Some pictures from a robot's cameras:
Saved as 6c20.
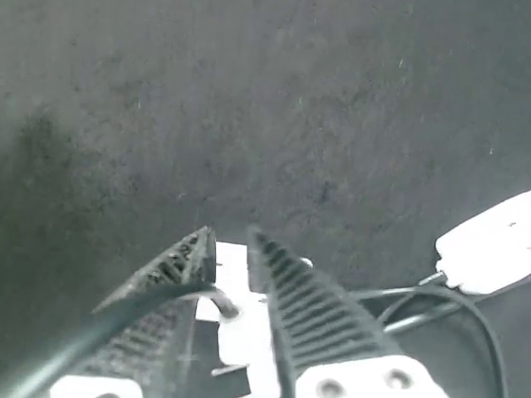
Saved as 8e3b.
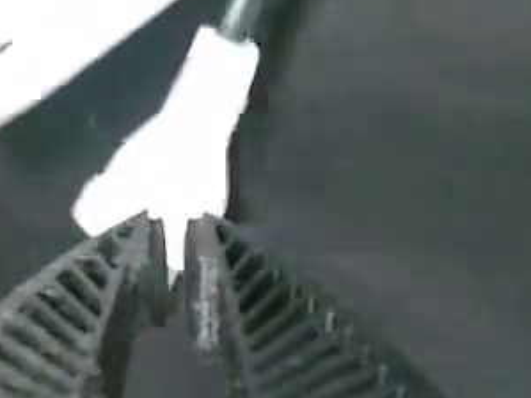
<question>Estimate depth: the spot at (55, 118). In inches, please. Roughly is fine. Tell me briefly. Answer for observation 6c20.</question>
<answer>It's roughly 7 inches from the lens.</answer>
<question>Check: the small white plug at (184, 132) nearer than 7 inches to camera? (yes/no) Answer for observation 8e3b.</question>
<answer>yes</answer>
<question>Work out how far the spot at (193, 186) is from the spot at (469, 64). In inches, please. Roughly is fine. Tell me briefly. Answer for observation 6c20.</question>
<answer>Approximately 6 inches.</answer>
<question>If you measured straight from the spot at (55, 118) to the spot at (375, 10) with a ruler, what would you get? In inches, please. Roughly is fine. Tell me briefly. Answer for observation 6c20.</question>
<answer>I get 7 inches.</answer>
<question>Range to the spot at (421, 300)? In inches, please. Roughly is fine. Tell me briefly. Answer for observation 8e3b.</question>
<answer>Around 6 inches.</answer>
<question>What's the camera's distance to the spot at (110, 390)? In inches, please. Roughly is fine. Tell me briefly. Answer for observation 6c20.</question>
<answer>3 inches.</answer>
